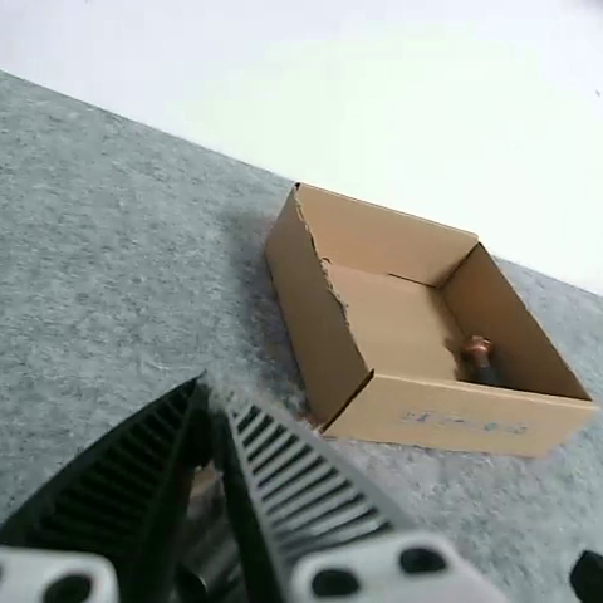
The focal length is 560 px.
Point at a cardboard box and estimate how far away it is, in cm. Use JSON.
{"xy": [415, 320], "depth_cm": 38.7}
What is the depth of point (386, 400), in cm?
26.2
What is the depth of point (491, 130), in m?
0.46
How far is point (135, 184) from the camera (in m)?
0.38
